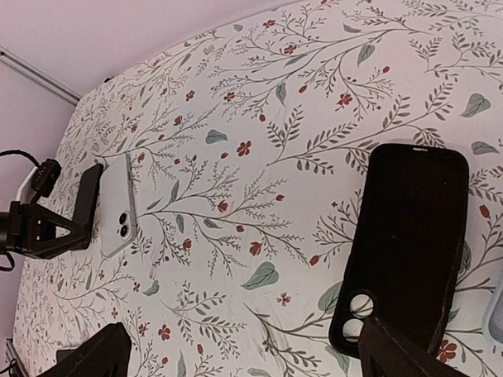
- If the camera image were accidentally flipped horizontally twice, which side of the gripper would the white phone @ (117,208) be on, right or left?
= left
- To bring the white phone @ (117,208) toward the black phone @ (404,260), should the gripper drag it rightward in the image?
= yes
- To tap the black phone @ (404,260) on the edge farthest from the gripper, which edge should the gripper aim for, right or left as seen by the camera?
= right
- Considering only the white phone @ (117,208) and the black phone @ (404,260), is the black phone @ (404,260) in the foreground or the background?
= the foreground
